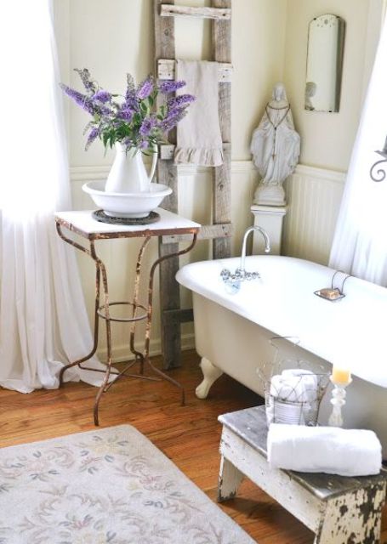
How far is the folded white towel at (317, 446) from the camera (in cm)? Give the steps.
Opposite edges: (266, 445), (381, 455)
Physical size ≈ 35.1 cm
Size in the image = √((381 - 266)² + (455 - 445)²) = 115 px
Focal length ≈ 710 px
Distance = focal length · physical size / size in the image = 710 · 35.1 / 115 = 216.7 cm
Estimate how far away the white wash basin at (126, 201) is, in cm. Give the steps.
Opposite edges: (82, 189), (171, 193)
Physical size ≈ 39.1 cm
Size in the image = √((171 - 82)² + (193 - 189)²) = 89 px
Distance = focal length · physical size / size in the image = 710 · 39.1 / 89 = 311.9 cm
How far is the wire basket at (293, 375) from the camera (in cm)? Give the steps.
Opposite edges: (293, 337), (293, 424)
Physical size ≈ 29.2 cm
Size in the image = 424 - 337 = 87 px
Distance = focal length · physical size / size in the image = 710 · 29.2 / 87 = 238.3 cm
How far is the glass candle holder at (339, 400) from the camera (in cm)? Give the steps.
Opposite edges: (341, 368), (338, 427)
Physical size ≈ 19.2 cm
Size in the image = √((341 - 338)² + (427 - 368)²) = 59 px
Distance = focal length · physical size / size in the image = 710 · 19.2 / 59 = 231.1 cm
